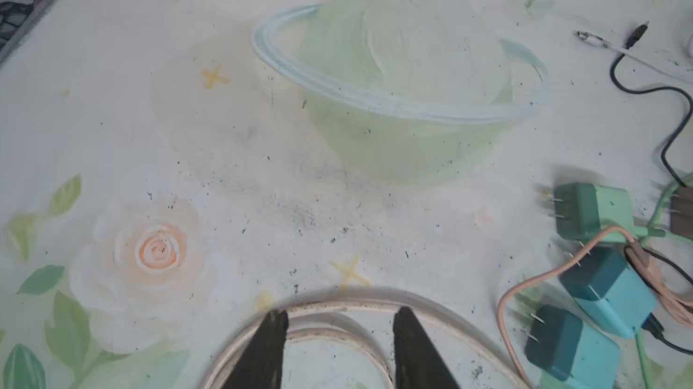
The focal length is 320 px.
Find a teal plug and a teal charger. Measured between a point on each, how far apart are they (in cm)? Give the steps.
Teal plug: at (567, 347), depth ≈ 21.3 cm
Teal charger: at (601, 283), depth ≈ 22.6 cm
Difference in the image plane ≈ 4.9 cm
Depth difference = 22.6 - 21.3 = 1.3 cm
Straight-line distance = √(difference in the image plane² + depth difference²) = √(4.9² + 1.3²) = 5.1 cm
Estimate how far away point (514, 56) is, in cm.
30.2
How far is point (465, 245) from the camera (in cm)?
24.9
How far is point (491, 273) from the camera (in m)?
0.25
